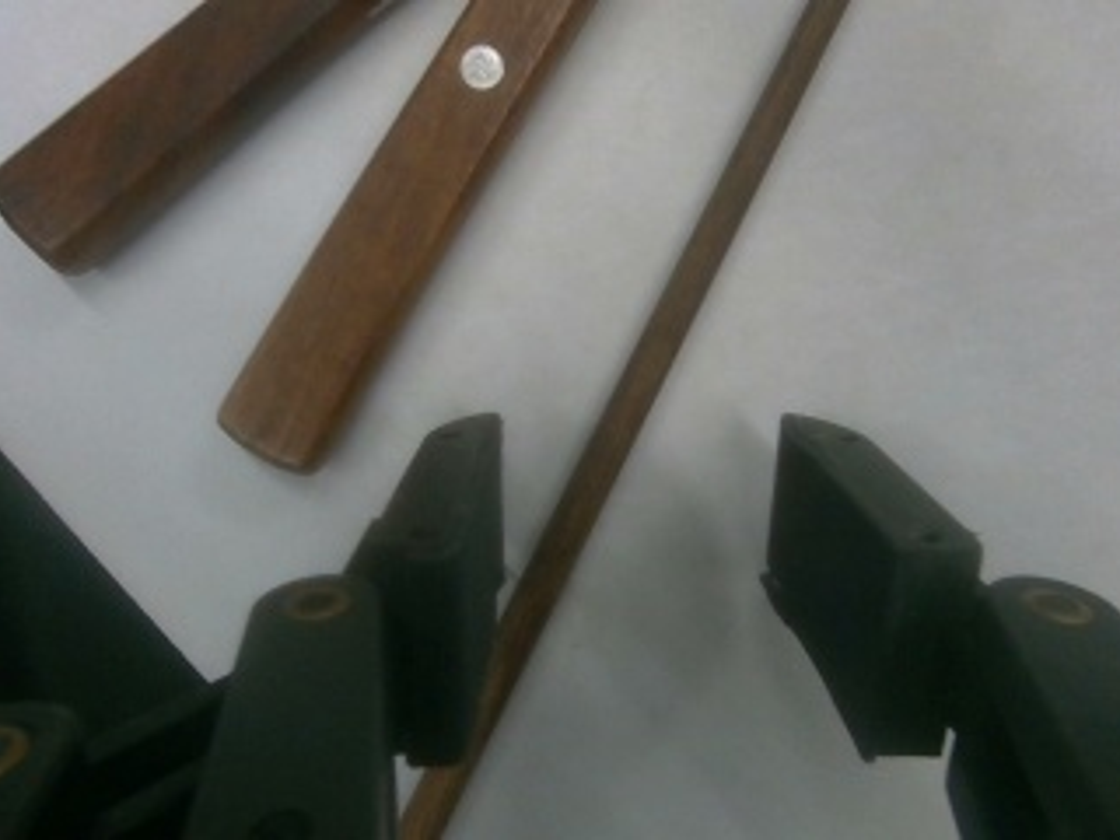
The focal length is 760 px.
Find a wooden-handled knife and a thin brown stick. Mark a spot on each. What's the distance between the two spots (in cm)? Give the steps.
Wooden-handled knife: pixel (404, 211), depth ≈ 10.3 cm
Thin brown stick: pixel (603, 456), depth ≈ 11.4 cm
Offset in the image plane ≈ 4.4 cm
Depth offset = 11.4 - 10.3 = 1.1 cm
Distance = sqrt(offset in the image plane^2 + depth offset^2) = sqrt(4.4^2 + 1.1^2) = 4.5 cm
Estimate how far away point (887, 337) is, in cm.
11.4
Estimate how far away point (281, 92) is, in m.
0.108
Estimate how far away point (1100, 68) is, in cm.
11.2
